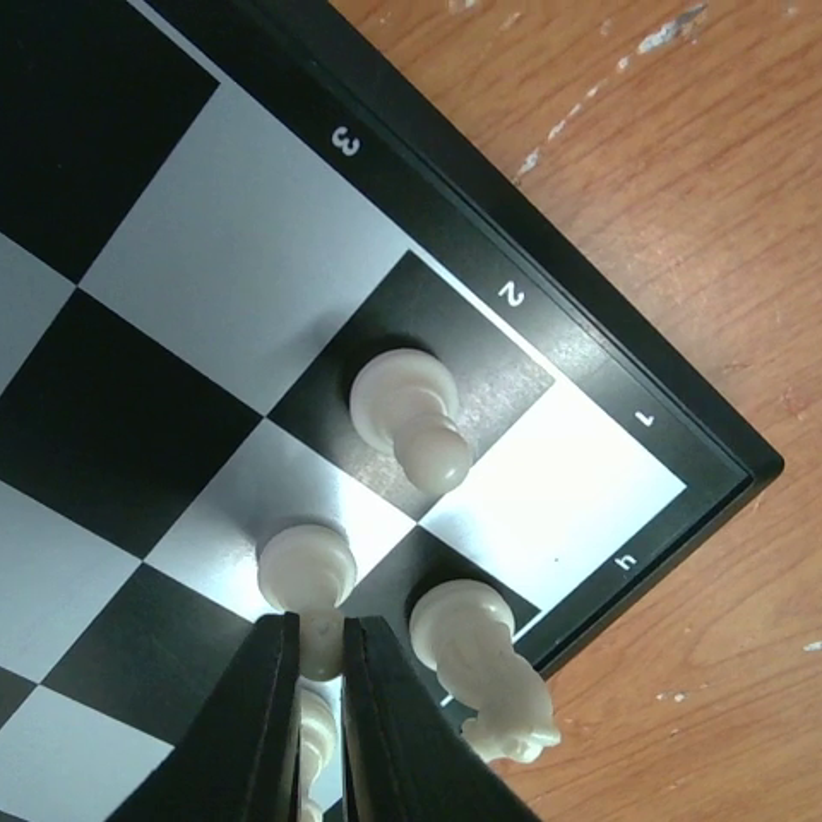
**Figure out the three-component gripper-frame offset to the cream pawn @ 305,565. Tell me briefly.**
Move the gripper 0.3 cm left, 0.7 cm up and 1.1 cm forward.

